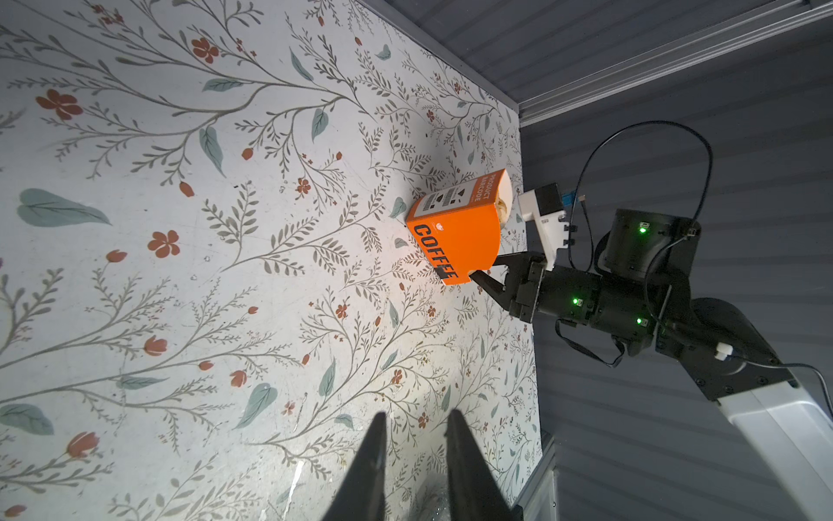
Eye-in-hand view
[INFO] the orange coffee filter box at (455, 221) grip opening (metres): 0.108
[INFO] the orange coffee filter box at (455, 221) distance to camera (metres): 0.315
